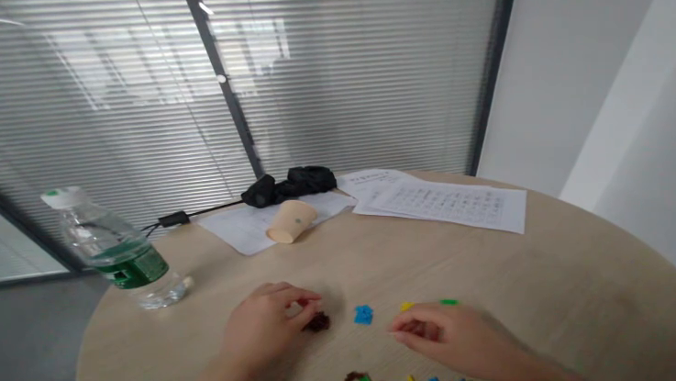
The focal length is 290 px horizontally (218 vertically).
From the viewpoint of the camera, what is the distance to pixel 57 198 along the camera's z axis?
30.5 cm

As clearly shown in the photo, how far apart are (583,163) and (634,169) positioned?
13.7 centimetres

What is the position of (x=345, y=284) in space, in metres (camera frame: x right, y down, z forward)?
(0.010, 0.182, 0.405)

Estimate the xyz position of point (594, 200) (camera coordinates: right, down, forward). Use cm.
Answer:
(86.6, 4.3, 94.7)

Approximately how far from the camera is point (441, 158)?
1.482 m

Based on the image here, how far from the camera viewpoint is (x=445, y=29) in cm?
125.4

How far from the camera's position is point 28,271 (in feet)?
4.747

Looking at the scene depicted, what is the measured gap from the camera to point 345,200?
672 millimetres

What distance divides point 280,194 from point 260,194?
1.91 inches

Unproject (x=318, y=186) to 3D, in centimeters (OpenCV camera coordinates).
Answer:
(-4.7, -0.9, 70.2)

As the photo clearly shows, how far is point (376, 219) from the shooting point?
58.0 cm

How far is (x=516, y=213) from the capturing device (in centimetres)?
54.8

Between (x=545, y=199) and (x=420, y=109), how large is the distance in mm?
1075

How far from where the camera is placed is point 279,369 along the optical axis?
28.4cm

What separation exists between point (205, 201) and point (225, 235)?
36.36 inches

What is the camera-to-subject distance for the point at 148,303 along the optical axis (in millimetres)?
398
